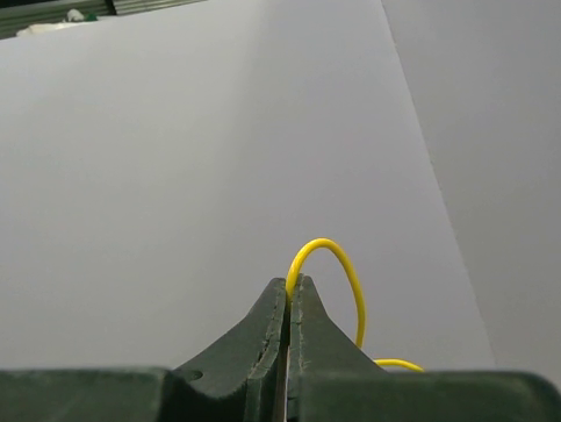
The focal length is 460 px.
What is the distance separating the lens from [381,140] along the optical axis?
0.814 meters

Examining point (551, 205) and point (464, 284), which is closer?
point (551, 205)

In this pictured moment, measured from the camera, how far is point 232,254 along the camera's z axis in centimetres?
73.1

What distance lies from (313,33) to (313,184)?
10.24 inches

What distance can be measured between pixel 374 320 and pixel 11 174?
23.74 inches

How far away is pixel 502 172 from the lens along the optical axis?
673 mm

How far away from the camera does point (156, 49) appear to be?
0.726m

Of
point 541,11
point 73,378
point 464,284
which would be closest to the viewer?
point 73,378

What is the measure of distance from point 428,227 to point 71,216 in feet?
1.941

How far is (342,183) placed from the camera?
2.584 ft

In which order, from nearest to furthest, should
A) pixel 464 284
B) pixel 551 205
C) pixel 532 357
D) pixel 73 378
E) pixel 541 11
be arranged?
1. pixel 73 378
2. pixel 541 11
3. pixel 551 205
4. pixel 532 357
5. pixel 464 284

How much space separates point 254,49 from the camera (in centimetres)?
76.5

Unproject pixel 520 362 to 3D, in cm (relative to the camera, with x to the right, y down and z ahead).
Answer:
(42.6, 26.8, 77.4)

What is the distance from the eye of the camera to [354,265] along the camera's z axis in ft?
2.565

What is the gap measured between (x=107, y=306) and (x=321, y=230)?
0.350 m

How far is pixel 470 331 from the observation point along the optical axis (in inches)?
32.97

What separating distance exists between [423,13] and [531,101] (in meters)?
0.241

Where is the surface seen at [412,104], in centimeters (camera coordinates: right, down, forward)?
(24.2, -19.4, 82.8)

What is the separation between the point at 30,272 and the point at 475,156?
2.250ft

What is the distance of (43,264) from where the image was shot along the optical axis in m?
0.664

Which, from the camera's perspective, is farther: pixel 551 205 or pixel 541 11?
pixel 551 205

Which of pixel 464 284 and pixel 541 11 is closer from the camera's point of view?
pixel 541 11

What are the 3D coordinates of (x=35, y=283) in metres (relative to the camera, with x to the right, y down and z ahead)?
(-0.344, 0.102, 0.659)
